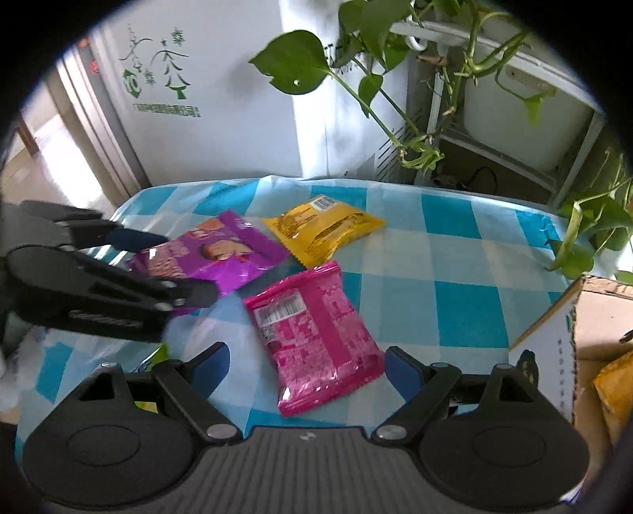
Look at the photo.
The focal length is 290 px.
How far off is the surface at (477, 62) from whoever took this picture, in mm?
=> about 133 millimetres
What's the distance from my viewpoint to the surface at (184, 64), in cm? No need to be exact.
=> about 25 centimetres
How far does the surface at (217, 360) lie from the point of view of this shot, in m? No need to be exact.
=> about 0.11 metres
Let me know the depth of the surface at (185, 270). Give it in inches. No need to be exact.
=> about 7 inches
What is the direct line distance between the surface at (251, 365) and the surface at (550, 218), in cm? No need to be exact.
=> about 34 centimetres
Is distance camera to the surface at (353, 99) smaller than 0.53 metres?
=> yes
